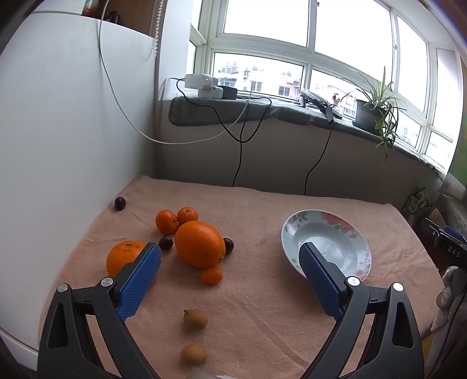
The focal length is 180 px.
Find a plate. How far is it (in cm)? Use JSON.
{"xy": [338, 240], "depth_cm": 29.5}
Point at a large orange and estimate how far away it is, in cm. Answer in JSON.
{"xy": [200, 245], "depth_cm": 22.4}
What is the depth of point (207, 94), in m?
0.483
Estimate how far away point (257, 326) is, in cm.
17.4
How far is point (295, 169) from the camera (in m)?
0.535
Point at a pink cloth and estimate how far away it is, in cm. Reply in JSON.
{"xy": [268, 326], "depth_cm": 17.2}
